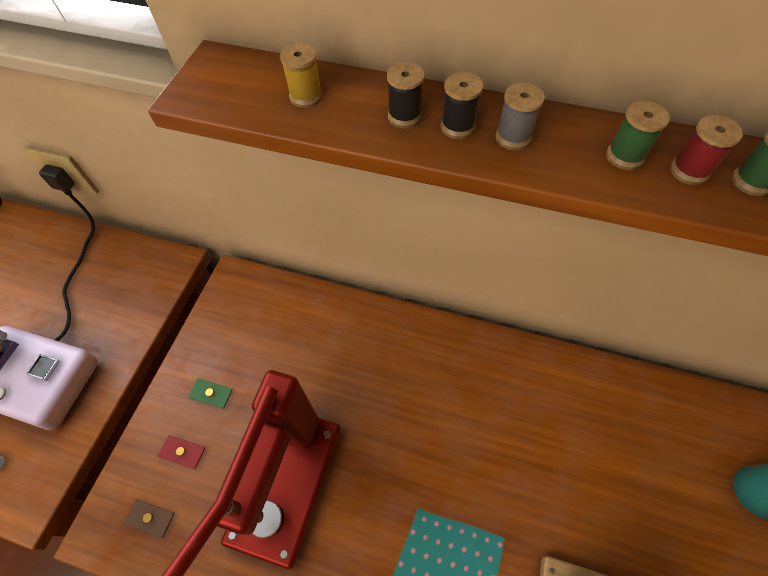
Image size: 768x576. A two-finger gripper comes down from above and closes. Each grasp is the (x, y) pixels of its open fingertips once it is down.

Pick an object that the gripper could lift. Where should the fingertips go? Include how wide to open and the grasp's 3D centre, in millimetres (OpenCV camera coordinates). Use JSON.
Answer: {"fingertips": [[666, 156], [728, 163]], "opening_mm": 45, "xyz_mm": [242, -99, 369]}

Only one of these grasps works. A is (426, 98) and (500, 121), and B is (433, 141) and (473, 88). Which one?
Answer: B

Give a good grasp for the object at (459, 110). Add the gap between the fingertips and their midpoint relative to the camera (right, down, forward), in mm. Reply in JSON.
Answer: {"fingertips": [[442, 87], [474, 148]], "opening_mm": 77, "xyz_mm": [62, -143, 400]}

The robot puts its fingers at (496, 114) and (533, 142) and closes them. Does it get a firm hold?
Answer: Yes

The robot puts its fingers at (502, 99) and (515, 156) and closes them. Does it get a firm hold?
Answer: Yes

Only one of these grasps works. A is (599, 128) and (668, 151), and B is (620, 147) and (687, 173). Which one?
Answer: A

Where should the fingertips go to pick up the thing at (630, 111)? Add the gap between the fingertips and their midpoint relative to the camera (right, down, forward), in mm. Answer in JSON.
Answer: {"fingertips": [[599, 133], [663, 158]], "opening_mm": 52, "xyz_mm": [195, -112, 378]}

